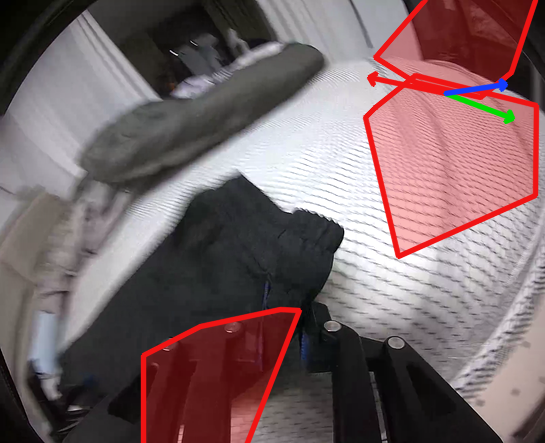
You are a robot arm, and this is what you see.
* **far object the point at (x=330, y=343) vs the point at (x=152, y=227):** point at (x=152, y=227)
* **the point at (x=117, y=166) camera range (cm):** 49.0
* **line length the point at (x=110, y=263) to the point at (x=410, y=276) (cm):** 59.4
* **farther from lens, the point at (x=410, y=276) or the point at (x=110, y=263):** point at (x=110, y=263)
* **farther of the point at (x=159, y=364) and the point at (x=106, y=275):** point at (x=106, y=275)
